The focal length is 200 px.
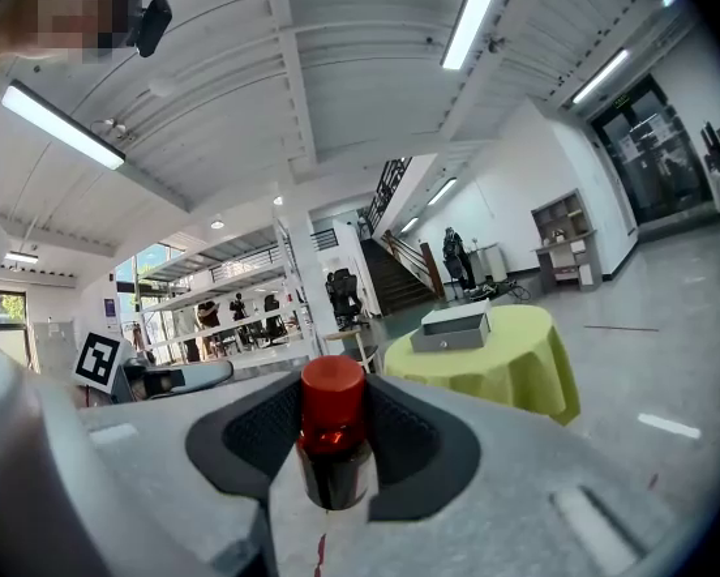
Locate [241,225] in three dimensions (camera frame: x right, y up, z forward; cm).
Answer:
(-455.3, 244.9, 664.3)

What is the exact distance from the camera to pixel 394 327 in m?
3.007

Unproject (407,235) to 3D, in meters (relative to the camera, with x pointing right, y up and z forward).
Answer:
(1.506, 1.637, 6.036)

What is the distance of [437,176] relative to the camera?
4093mm

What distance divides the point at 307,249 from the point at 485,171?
151.01 inches

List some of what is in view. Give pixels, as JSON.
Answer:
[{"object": "small bottle", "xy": [334, 432]}]

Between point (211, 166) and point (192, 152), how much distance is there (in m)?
0.342

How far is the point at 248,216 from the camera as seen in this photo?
6636mm

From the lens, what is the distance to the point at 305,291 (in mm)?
2210

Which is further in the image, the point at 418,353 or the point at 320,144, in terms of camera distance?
the point at 320,144

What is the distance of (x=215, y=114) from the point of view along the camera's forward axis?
1.145m

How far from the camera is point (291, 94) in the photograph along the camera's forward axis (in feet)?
4.288

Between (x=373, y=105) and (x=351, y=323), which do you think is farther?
(x=351, y=323)

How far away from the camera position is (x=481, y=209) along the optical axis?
3841mm

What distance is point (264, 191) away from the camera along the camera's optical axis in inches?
89.76

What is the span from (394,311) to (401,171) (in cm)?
344.1

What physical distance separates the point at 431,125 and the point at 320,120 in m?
1.679

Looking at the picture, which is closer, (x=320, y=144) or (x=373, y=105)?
(x=373, y=105)
